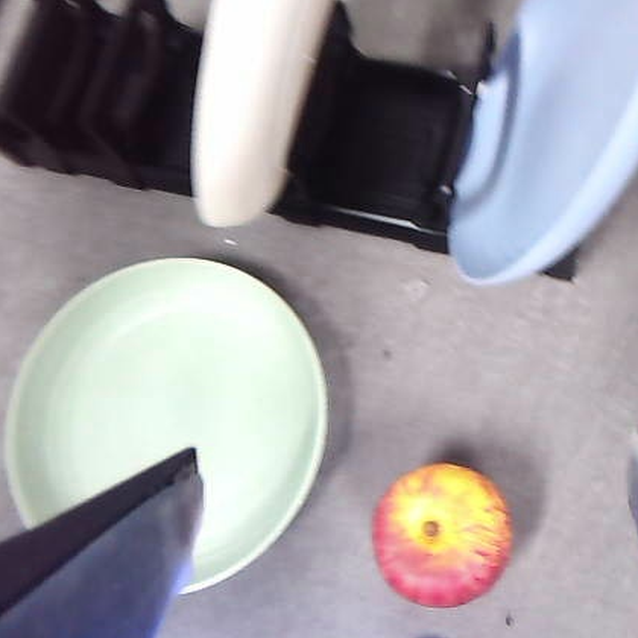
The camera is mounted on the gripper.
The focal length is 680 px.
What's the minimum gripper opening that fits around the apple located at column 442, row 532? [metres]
0.069 meters
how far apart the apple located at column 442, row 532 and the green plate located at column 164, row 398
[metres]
0.207 meters
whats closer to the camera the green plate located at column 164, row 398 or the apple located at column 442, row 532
the apple
